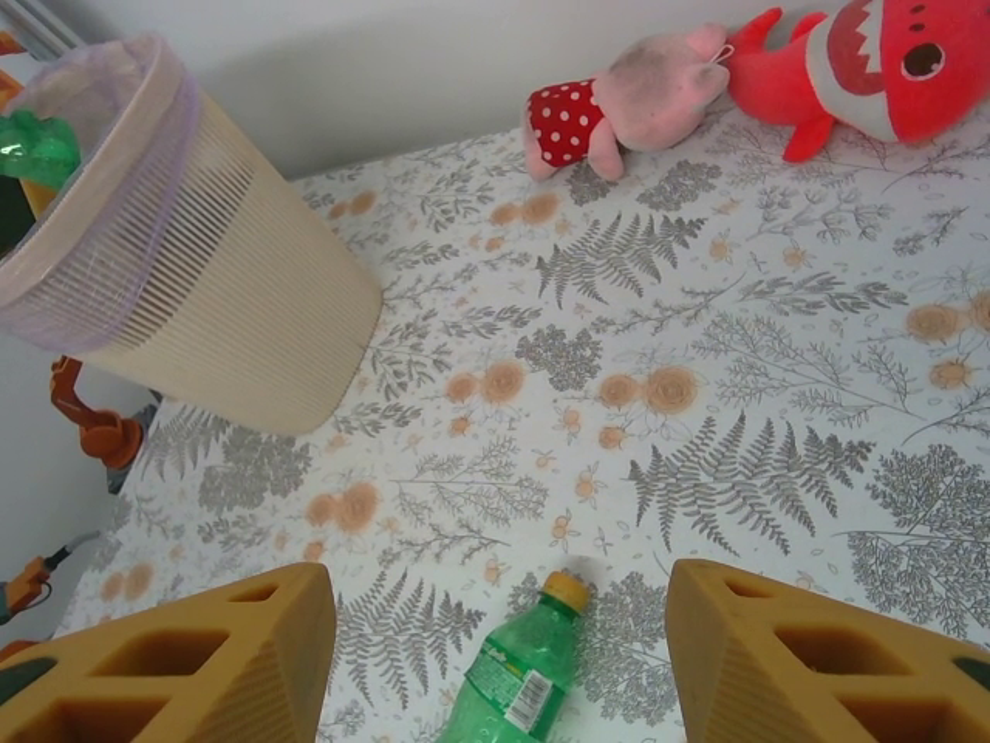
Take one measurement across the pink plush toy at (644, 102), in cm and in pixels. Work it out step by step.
Physical span ~ 19.3 cm
Edge pixels: (527, 159), (721, 65)
Span in the image = sqrt((721 - 527)**2 + (159 - 65)**2) = 216 px
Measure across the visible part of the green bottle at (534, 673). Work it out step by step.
Physical span ~ 5.9 cm
Edge pixels: (481, 648), (569, 690)
Span in the image = sqrt((569 - 481)**2 + (690 - 648)**2) = 98 px
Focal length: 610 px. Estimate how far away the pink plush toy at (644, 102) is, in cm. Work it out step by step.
Depth = focal length * physical span / span in the image = 610 * 19.3 / 216 = 54.5 cm
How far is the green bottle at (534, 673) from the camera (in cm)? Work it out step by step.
Depth = focal length * physical span / span in the image = 610 * 5.9 / 98 = 36.7 cm
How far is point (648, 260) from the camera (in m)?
0.527
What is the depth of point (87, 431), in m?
0.761
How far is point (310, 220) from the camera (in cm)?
56.8
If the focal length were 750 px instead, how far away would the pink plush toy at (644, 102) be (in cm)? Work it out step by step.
Depth = focal length * physical span / span in the image = 750 * 19.3 / 216 = 67.0 cm
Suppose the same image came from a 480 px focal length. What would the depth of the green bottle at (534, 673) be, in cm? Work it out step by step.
Depth = focal length * physical span / span in the image = 480 * 5.9 / 98 = 28.9 cm
